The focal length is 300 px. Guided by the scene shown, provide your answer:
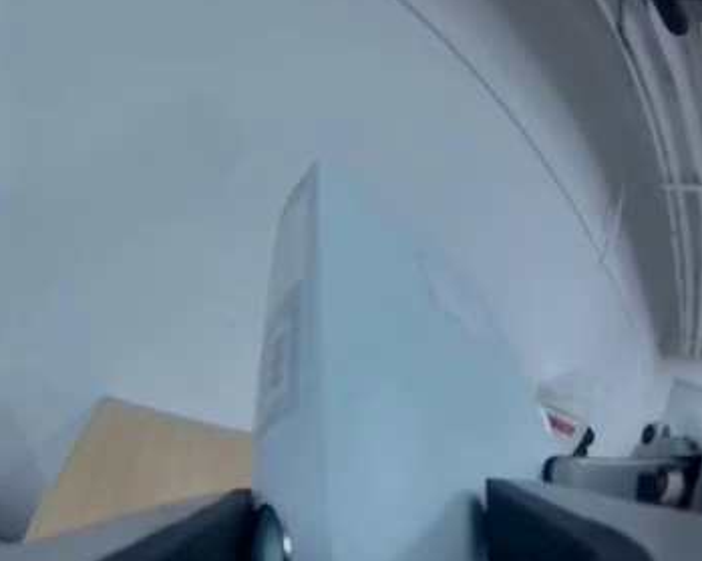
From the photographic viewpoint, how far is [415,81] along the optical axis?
1.031 meters

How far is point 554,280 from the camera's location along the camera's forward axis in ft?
5.004

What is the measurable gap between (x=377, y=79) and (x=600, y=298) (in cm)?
213.4

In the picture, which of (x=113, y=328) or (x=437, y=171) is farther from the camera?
(x=437, y=171)

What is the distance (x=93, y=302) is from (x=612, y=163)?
3080 millimetres

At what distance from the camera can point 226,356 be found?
2.416 feet

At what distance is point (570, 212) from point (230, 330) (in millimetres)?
1877

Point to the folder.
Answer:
(359, 471)

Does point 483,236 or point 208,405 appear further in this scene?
point 483,236

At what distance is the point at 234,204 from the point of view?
75.4 centimetres

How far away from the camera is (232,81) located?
0.742 meters

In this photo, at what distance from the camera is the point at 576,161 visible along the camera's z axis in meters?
1.615

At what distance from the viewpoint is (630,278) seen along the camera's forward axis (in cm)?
221.5

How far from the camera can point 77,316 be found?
55.6 centimetres

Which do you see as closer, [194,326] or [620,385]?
[194,326]

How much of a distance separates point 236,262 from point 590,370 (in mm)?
2535

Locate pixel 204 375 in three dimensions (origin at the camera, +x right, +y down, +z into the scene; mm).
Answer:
(-379, 232, 707)

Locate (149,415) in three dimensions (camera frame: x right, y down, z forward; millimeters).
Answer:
(-489, 305, 603)
